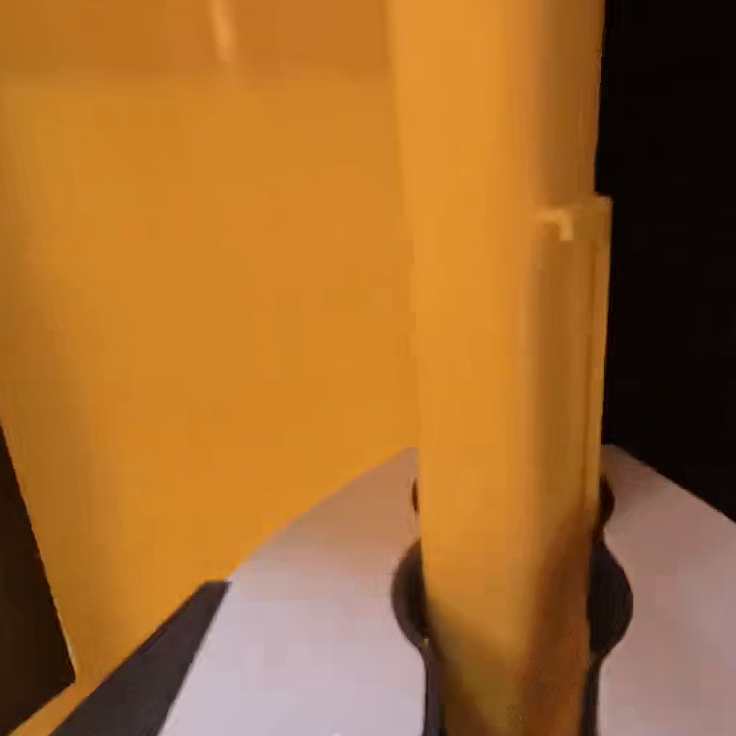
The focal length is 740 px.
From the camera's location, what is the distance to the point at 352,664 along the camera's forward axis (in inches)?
3.12

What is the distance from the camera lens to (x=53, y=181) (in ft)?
0.593

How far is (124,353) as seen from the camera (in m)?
0.184

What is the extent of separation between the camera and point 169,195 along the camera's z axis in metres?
0.168

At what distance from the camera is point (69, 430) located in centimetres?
19.9

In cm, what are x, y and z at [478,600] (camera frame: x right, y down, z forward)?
(1.5, 3.1, 9.2)

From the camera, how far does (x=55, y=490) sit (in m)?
0.207

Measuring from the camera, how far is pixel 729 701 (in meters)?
0.066

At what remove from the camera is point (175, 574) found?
195 millimetres

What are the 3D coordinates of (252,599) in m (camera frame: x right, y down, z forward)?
(-0.013, 0.029, 0.092)

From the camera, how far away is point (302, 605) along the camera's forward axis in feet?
0.293
